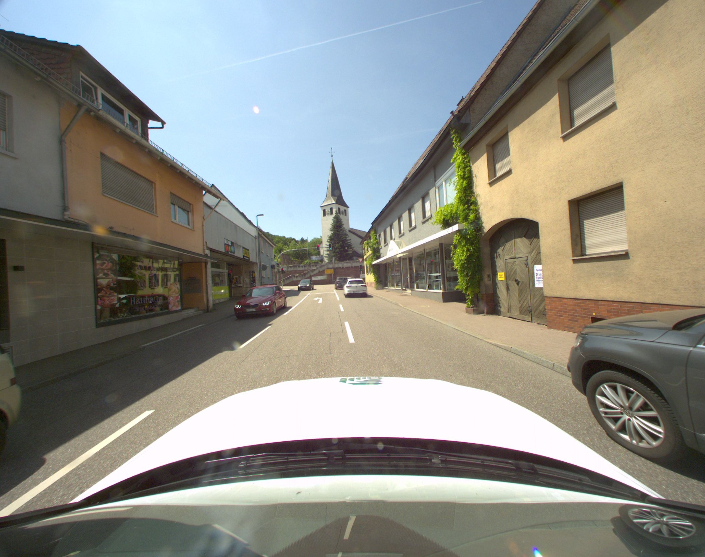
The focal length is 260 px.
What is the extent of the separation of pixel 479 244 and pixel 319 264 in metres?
58.6

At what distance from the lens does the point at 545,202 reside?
639 cm

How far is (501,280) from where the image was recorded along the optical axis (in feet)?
28.7

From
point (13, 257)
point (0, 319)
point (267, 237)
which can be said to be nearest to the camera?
point (0, 319)

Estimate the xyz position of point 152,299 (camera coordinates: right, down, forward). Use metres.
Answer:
(-8.11, 0.88, 10.44)

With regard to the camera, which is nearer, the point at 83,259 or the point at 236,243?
the point at 83,259

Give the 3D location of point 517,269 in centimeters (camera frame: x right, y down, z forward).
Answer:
(481, -23, 792)

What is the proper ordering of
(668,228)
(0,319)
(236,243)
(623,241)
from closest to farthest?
(0,319), (668,228), (623,241), (236,243)

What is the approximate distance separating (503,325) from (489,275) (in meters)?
2.45

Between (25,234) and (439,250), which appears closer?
(25,234)

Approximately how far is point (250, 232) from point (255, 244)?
166 cm

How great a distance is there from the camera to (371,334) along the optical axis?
7.15 m

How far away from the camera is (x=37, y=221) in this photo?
5.19 meters

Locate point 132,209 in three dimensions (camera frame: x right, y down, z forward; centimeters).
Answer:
(-791, -233, 927)

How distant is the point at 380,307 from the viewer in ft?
43.4

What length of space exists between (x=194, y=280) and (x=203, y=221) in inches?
127

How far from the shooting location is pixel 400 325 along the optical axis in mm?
8265

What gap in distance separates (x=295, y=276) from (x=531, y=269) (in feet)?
193

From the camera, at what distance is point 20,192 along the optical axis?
597 centimetres

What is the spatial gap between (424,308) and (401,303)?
2238mm

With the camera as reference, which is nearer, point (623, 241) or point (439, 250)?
point (623, 241)

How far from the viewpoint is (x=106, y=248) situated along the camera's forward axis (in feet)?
28.3

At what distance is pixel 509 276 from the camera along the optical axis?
825 cm
